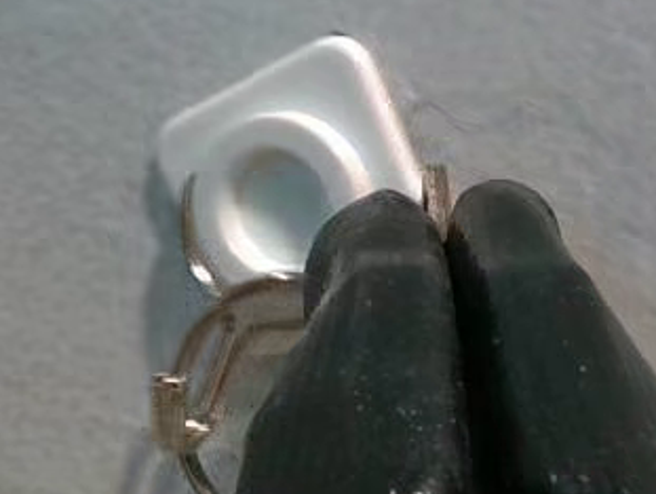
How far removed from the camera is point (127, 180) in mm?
137

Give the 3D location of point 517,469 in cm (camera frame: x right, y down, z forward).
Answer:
(1.3, 1.5, 6.0)

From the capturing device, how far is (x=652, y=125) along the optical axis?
0.331 ft

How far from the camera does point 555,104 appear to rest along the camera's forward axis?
0.107 metres

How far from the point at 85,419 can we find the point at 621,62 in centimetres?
10.9

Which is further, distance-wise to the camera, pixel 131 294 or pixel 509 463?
pixel 131 294

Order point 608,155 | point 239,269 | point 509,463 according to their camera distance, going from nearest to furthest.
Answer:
1. point 509,463
2. point 608,155
3. point 239,269

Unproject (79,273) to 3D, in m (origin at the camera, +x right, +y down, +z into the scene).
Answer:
(-0.042, 0.004, 0.148)

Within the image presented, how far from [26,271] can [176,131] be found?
4.7 cm

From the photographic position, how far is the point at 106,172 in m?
0.139

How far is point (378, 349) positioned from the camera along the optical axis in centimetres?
6.6

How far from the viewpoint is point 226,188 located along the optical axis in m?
0.130

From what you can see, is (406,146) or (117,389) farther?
(117,389)

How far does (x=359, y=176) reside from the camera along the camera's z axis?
4.64 inches

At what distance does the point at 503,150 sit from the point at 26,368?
10.0cm

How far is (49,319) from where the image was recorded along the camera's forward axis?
0.156m

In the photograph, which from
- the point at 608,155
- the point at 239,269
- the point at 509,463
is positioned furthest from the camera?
the point at 239,269

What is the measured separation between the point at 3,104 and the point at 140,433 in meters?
0.062

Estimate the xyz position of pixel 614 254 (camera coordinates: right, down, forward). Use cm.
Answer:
(3.6, 0.1, 10.7)

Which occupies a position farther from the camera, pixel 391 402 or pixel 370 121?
pixel 370 121

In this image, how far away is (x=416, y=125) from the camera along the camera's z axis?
0.395 feet

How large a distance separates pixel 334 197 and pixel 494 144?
0.024 meters

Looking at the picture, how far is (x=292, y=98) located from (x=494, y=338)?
0.205 ft
